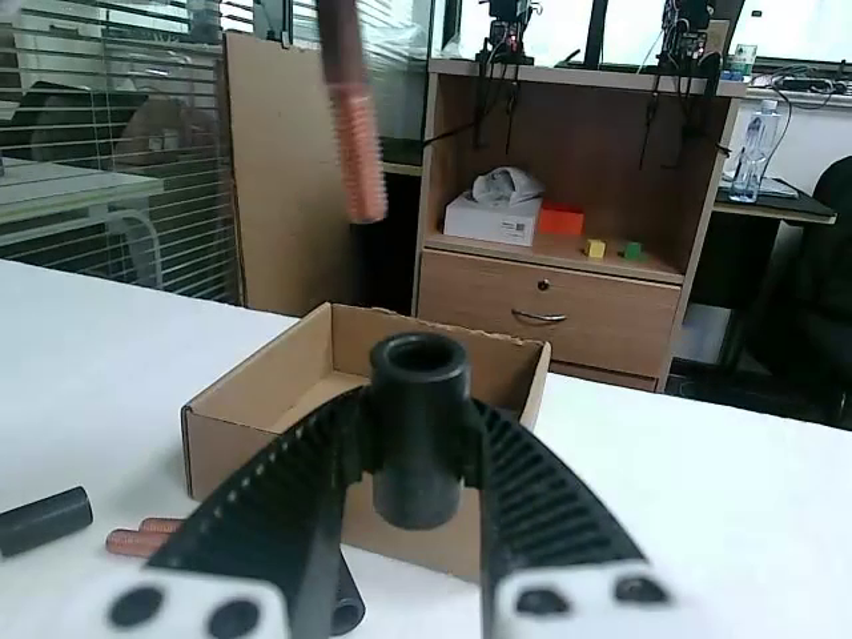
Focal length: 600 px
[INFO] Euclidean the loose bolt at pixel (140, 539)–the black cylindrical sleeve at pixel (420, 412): 20 centimeters.
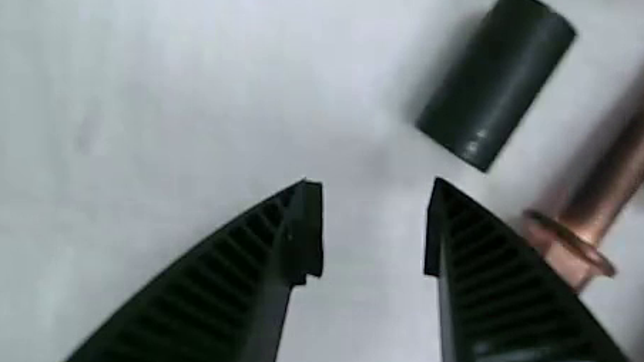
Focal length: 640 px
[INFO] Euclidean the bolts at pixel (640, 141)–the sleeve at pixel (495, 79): 3 centimeters.
